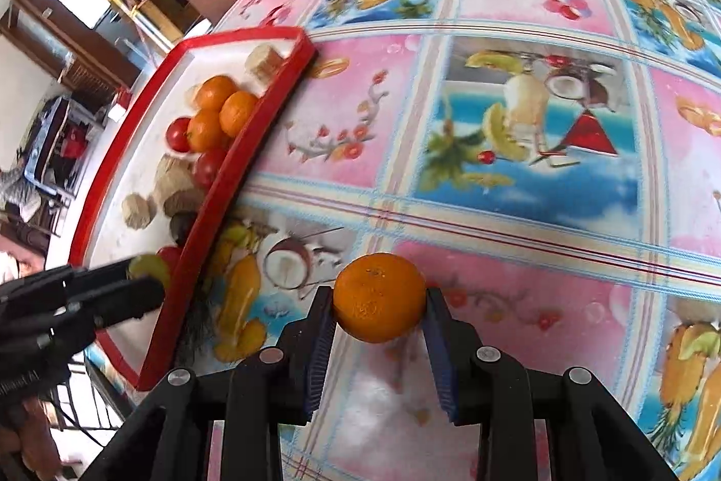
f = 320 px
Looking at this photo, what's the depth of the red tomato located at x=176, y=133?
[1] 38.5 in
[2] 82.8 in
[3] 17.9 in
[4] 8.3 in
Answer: 4
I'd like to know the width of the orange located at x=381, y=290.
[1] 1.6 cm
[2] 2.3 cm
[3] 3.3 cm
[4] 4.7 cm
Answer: 3
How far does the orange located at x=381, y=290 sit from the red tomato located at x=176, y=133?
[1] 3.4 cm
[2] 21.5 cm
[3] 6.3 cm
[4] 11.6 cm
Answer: 2
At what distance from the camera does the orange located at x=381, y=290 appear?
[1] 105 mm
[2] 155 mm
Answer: 1
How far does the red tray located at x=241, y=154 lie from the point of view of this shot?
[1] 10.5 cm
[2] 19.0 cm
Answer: 2
